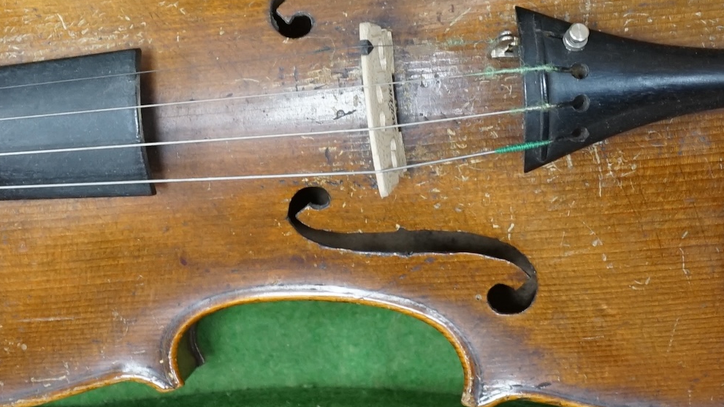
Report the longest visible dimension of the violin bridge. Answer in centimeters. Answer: 4.8 cm
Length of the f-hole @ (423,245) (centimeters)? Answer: 7.7 cm
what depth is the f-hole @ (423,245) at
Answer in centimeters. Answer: 36.9 cm
